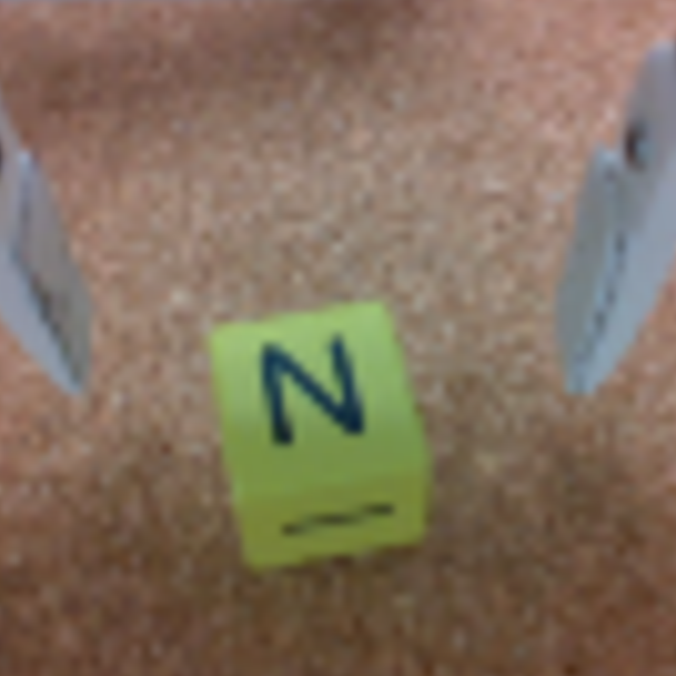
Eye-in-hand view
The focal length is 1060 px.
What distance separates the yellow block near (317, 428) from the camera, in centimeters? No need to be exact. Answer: I'd say 18 centimeters.
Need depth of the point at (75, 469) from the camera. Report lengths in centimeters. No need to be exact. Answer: Approximately 22 centimeters.
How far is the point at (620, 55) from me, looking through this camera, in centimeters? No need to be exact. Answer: Estimated at 28 centimeters.
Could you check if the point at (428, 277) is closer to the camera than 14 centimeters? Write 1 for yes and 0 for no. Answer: 0
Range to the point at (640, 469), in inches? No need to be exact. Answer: Maybe 9 inches.
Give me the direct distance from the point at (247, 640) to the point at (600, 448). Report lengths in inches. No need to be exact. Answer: About 3 inches.
